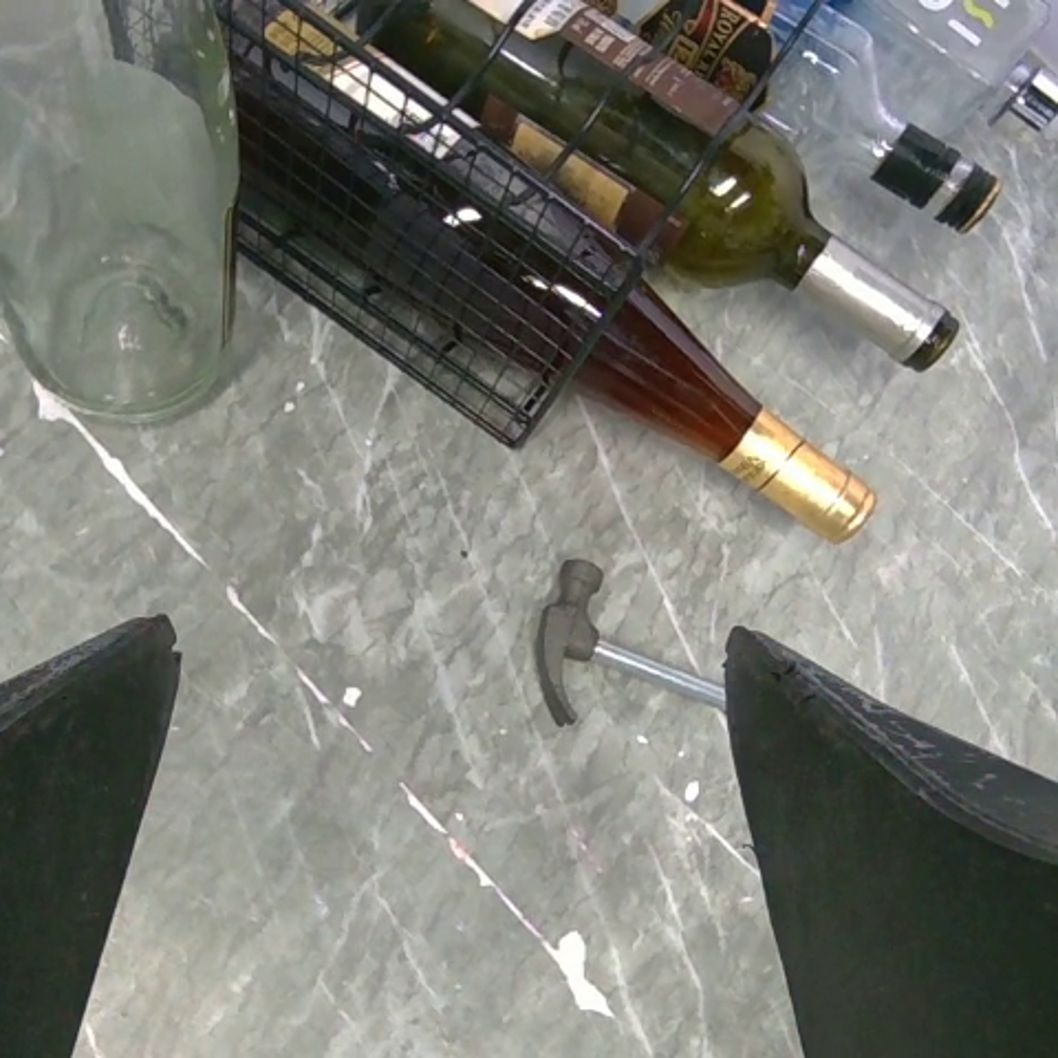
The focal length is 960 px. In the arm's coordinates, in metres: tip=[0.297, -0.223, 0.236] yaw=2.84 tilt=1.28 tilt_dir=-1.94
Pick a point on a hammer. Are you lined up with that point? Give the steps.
Hammer: pixel (563, 638)
Where the gripper would land if it went straight down: (324, 802)
Error right in the image ≈ 0.087 m
Error up in the image ≈ 0.064 m
Image right, in the arm's axes = (cos(yaw), sin(yaw)) = (cos(2.84), sin(2.84)) = (-0.955, 0.297)
Image up, in the arm's axes = (-sin(yaw), cos(yaw)) = (-0.297, -0.955)
Move = error right × image right + error up × image up = 0.087 × (-0.955, 0.297) + 0.064 × (-0.297, -0.955) = (-0.102, -0.035) m
New position = tip + move = (0.297, -0.223) + (-0.102, -0.035) = (0.195, -0.258) m
Length of the move = √((-0.102)² + (-0.035)²) = 0.108 m
Lined up (within 0.02 m)? 0.108 ≥ 0.02, so no
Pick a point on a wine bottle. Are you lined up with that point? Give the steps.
Wine bottle: pixel (446, 252)
Where the gripper would land if it went straight down: (324, 802)
Error right in the image ≈ 0.025 m
Error up in the image ≈ 0.197 m
Image right, in the arm's axes = (cos(yaw), sin(yaw)) = (cos(2.84), sin(2.84)) = (-0.955, 0.297)
Image up, in the arm's axes = (-sin(yaw), cos(yaw)) = (-0.297, -0.955)
Move = error right × image right + error up × image up = 0.025 × (-0.955, 0.297) + 0.197 × (-0.297, -0.955) = (-0.082, -0.181) m
New position = tip + move = (0.297, -0.223) + (-0.082, -0.181) = (0.215, -0.404) m
Length of the move = √((-0.082)² + (-0.181)²) = 0.199 m
Lined up (within 0.02 m)? 0.199 ≥ 0.02, so no
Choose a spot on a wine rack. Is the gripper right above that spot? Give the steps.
Wine rack: pixel (329, 100)
Where the gripper would land if it went straight down: (324, 802)
Error right in the image ≈ -0.024 m
Error up in the image ≈ 0.236 m
Image right, in the arm's axes = (cos(yaw), sin(yaw)) = (cos(2.84), sin(2.84)) = (-0.955, 0.297)
Image up, in the arm's axes = (-sin(yaw), cos(yaw)) = (-0.297, -0.955)
Move = error right × image right + error up × image up = -0.024 × (-0.955, 0.297) + 0.236 × (-0.297, -0.955) = (-0.047, -0.233) m
New position = tip + move = (0.297, -0.223) + (-0.047, -0.233) = (0.250, -0.456) m
Length of the move = √((-0.047)² + (-0.233)²) = 0.238 m
Lined up (within 0.02 m)? 0.238 ≥ 0.02, so no
